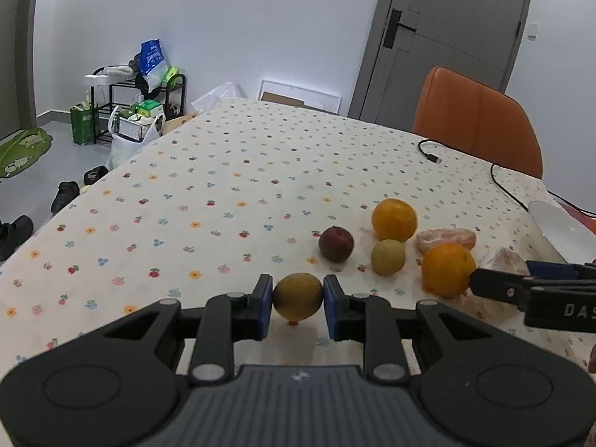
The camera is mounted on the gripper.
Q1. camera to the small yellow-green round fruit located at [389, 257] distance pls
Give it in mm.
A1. 210 mm.

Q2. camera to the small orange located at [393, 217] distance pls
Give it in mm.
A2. 239 mm.

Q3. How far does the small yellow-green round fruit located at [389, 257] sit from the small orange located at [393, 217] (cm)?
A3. 4.1 cm.

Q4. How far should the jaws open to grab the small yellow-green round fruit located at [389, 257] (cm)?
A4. 2.5 cm.

